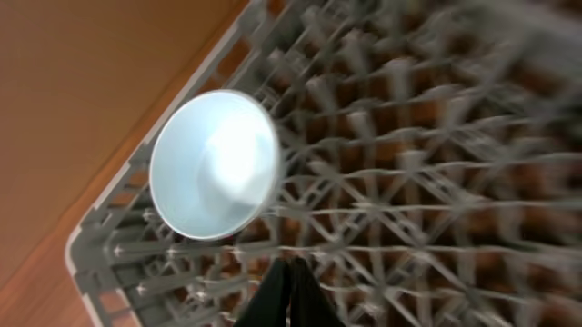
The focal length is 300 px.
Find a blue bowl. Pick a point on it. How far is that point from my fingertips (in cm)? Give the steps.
Where the fingertips would meet: pixel (287, 270), depth ≈ 9.5 cm
Blue bowl: pixel (214, 163), depth ≈ 27.9 cm
Ahead = object depth - fingertip depth = 27.9 - 9.5 = 18.4 cm
Right of the fingertips ≈ -7.0 cm
Down from the fingertips ≈ -3.3 cm
Straight-line distance = √(ahead² + right² + down²) = √(18.4² + (-7.0)² + (-3.3)²) = 20.0 cm
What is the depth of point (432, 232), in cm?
27.5
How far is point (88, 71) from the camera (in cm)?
38.8
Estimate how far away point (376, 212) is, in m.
0.30
